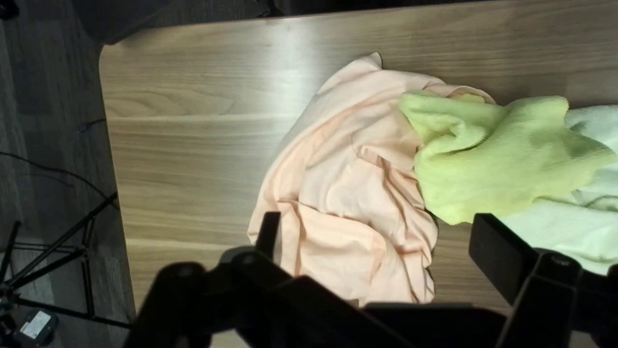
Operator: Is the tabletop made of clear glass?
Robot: No, it has a wood-grain surface.
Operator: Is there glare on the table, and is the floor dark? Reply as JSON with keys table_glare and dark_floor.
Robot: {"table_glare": true, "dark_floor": true}
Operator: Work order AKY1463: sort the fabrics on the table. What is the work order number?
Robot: The work order number is AKY1463.
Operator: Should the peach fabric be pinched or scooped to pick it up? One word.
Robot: Pinched
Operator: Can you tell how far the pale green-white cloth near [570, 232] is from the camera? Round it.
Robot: Roughly 14 inches.
